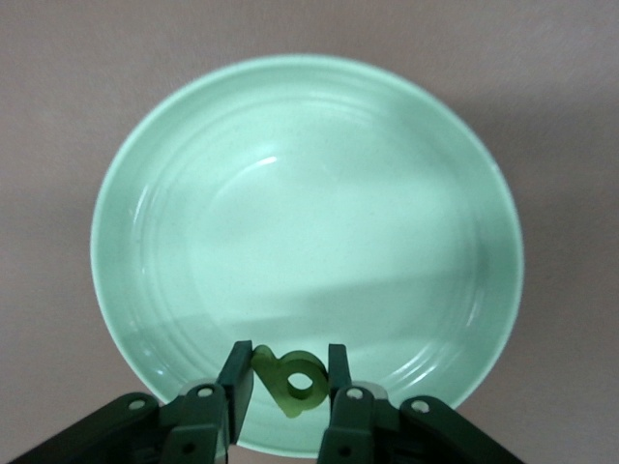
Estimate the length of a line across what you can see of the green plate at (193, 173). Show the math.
Real size ≈ 21.3 cm
Edge pixels: (92, 226), (521, 234)
Size in the image = √((521 - 92)² + (234 - 226)²) = 429 px
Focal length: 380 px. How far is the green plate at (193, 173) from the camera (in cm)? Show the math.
Depth = focal length × real size / size in the image = 380 × 21.3 / 429 = 18.9 cm
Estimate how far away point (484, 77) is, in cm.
16.8
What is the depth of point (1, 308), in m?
0.22
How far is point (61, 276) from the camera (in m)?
0.21
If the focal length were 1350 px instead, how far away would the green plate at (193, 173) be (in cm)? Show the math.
Depth = focal length × real size / size in the image = 1350 × 21.3 / 429 = 67.0 cm
